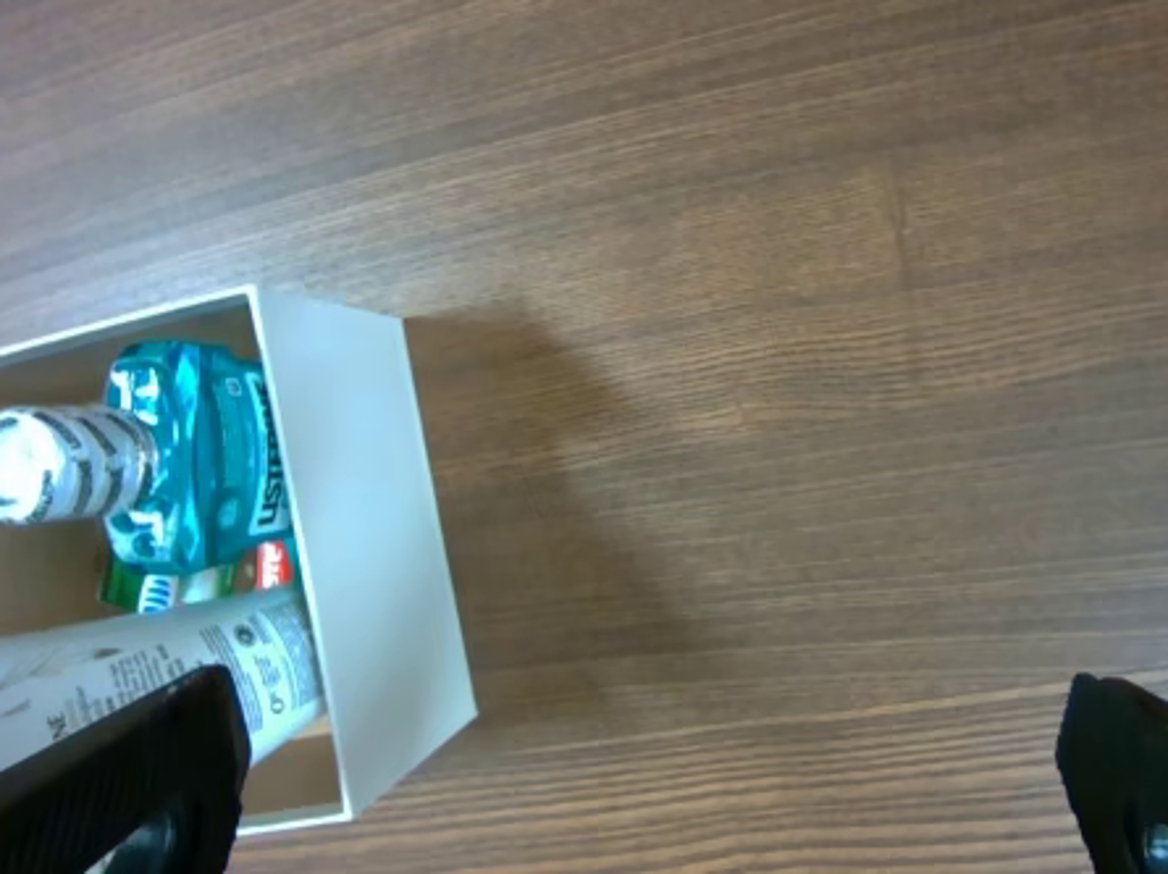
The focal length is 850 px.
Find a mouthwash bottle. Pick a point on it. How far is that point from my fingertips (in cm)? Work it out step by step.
Where the fingertips would meet: at (673, 711), depth ~ 9.5 cm
Mouthwash bottle: at (153, 463), depth ~ 25.2 cm
Forward = object depth - fingertip depth = 25.2 - 9.5 = 15.7 cm
Right of the fingertips ~ -15.5 cm
Down from the fingertips ~ -1.5 cm
Total distance = sqrt(forward**2 + right**2 + down**2) = sqrt(15.7**2 + (-15.5)**2 + (-1.5)**2) = 22.1 cm
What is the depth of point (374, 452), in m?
0.343
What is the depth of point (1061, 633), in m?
0.338
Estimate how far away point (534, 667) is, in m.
0.377
